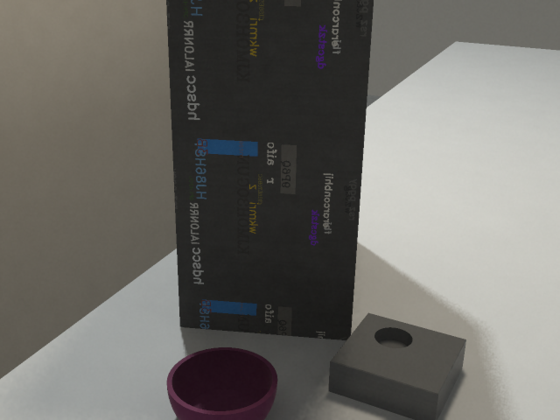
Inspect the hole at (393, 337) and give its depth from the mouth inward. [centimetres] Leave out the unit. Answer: 0.9
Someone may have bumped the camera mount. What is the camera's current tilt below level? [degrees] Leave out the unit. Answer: 23
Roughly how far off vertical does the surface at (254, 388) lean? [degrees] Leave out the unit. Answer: 27
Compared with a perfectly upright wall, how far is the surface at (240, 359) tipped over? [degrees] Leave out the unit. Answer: 6
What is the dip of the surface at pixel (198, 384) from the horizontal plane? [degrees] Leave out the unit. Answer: 65
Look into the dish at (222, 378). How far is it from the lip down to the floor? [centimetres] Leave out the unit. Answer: 2.2
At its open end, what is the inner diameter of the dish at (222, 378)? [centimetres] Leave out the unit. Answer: 5.4
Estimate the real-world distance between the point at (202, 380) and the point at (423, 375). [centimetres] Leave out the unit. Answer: 12.3
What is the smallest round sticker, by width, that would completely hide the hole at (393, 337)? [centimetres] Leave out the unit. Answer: 2.3
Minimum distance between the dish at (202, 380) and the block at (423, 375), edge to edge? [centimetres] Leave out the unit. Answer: 3.4
